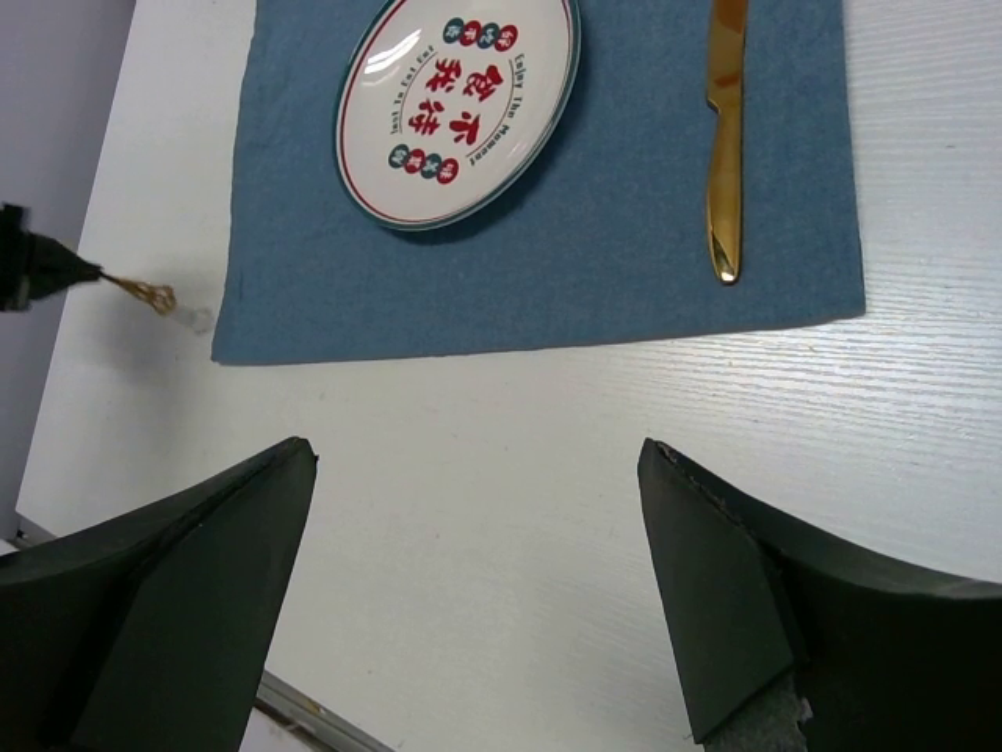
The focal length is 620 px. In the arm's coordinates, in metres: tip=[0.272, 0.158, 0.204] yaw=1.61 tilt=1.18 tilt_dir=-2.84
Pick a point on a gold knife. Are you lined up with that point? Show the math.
Gold knife: pixel (725, 74)
Going straight down, the gripper lands at: (689, 489)
Gap right in the picture: about 0.036 m
Gap up in the picture: about 0.217 m
Picture right, in the arm's axes = (cos(yaw), sin(yaw)) = (cos(1.61), sin(1.61)) = (-0.039, 0.999)
Picture up, in the arm's axes = (-sin(yaw), cos(yaw)) = (-0.999, -0.039)
Move = gap right * picture right + gap up * picture up = 0.036 * (-0.039, 0.999) + 0.217 * (-0.999, -0.039) = (-0.218, 0.028) m
Goal = tip + move = (0.272, 0.158) + (-0.218, 0.028) = (0.054, 0.186) m
Distance to move = sqrt((-0.218)^2 + 0.028^2) = 0.220 m
Lined up (within 0.02 m)? 0.220 >= 0.02, so no
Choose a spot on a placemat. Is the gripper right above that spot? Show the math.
Placemat: pixel (589, 254)
Going straight down, the gripper lands at: (689, 489)
Gap right in the picture: about -0.048 m
Gap up in the picture: about 0.134 m
Picture right, in the arm's axes = (cos(yaw), sin(yaw)) = (cos(1.61), sin(1.61)) = (-0.039, 0.999)
Picture up, in the arm's axes = (-sin(yaw), cos(yaw)) = (-0.999, -0.039)
Move = gap right * picture right + gap up * picture up = -0.048 * (-0.039, 0.999) + 0.134 * (-0.999, -0.039) = (-0.132, -0.053) m
Goal = tip + move = (0.272, 0.158) + (-0.132, -0.053) = (0.140, 0.105) m
Distance to move = sqrt((-0.132)^2 + (-0.053)^2) = 0.142 m
Lined up (within 0.02 m)? 0.142 >= 0.02, so no
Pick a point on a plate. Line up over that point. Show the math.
Plate: pixel (457, 86)
Going straight down, the gripper lands at: (689, 489)
Gap right in the picture: about -0.136 m
Gap up in the picture: about 0.276 m
Picture right, in the arm's axes = (cos(yaw), sin(yaw)) = (cos(1.61), sin(1.61)) = (-0.039, 0.999)
Picture up, in the arm's axes = (-sin(yaw), cos(yaw)) = (-0.999, -0.039)
Move = gap right * picture right + gap up * picture up = -0.136 * (-0.039, 0.999) + 0.276 * (-0.999, -0.039) = (-0.270, -0.147) m
Goal = tip + move = (0.272, 0.158) + (-0.270, -0.147) = (0.002, 0.011) m
Distance to move = sqrt((-0.270)^2 + (-0.147)^2) = 0.307 m
Already lined up (within 0.02 m)? 0.307 >= 0.02, so no
